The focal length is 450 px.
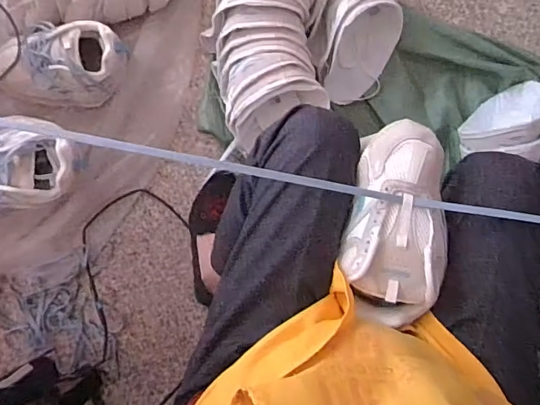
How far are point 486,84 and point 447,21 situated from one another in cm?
16.4

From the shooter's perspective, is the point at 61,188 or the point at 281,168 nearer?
the point at 281,168

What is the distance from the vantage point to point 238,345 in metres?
0.475

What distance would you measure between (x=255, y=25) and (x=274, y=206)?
0.433 meters

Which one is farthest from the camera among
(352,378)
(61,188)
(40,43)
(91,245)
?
(91,245)

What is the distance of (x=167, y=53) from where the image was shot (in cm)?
91.1

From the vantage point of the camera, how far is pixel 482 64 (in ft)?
3.058

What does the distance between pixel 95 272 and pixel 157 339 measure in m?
0.175

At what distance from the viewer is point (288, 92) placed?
812 mm

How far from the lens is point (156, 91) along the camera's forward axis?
920 millimetres

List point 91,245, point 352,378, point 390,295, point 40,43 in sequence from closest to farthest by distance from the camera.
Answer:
point 352,378, point 390,295, point 40,43, point 91,245

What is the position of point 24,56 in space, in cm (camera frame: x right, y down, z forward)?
(-43.2, -26.0, 82.3)

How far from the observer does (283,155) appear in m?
0.521

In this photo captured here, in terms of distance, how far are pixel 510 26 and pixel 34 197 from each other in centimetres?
99.6

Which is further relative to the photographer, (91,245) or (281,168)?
(91,245)

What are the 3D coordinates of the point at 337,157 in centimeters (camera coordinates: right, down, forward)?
(7.7, -5.2, 50.6)

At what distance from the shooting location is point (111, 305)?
0.903m

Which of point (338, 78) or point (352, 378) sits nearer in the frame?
point (352, 378)

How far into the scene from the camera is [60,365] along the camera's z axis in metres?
0.898

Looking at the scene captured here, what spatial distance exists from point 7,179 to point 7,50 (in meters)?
0.282

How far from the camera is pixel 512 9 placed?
0.939 metres

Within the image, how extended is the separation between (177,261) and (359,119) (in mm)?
466

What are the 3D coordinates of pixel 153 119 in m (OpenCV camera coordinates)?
(-0.233, -0.170, 0.926)
